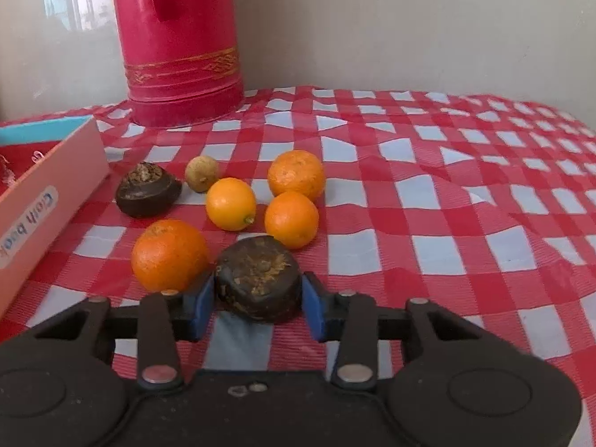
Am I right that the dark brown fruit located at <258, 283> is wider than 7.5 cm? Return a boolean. false
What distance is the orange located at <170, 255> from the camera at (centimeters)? 15.3 cm
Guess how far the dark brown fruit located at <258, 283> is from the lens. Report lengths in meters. 0.123 m
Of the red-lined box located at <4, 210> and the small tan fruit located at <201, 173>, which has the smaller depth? the red-lined box
